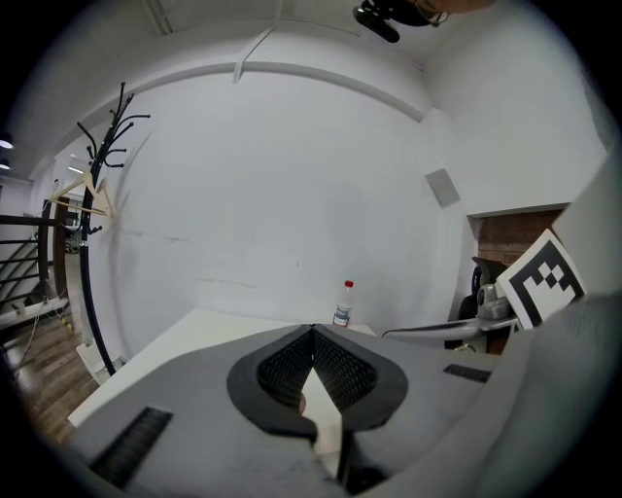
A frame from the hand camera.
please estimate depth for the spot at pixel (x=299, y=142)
Roughly 24.7 inches

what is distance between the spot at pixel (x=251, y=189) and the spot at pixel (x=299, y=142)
Roughly 13.1 inches

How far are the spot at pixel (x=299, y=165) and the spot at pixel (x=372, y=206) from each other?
Roughly 15.9 inches

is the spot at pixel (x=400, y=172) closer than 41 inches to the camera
Yes

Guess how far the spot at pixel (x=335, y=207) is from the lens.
Roughly 25.8 inches

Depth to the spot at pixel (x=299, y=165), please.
Roughly 24.8 inches

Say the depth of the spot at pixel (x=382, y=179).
Roughly 27.4 inches

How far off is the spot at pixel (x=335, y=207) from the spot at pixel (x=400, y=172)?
Roughly 18.8 inches

